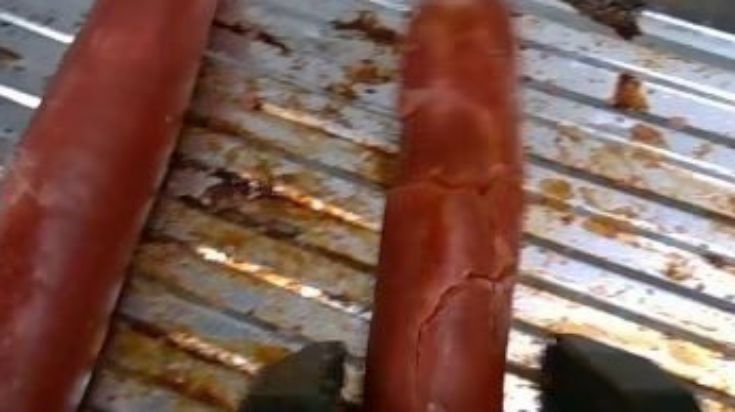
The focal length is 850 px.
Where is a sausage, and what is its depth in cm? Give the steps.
Pixel: (434, 319)
Edge pixels: (369, 326), (506, 342)
Size in the image = √((506 − 369)² + (342 − 326)²) = 138 px
Real size ≈ 1.5 cm
Depth = focal length × real size ÷ size in the image = 850 × 1.5 ÷ 138 = 9.2 cm
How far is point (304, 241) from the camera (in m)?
0.115
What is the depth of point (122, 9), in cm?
11.3
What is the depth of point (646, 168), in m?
0.119
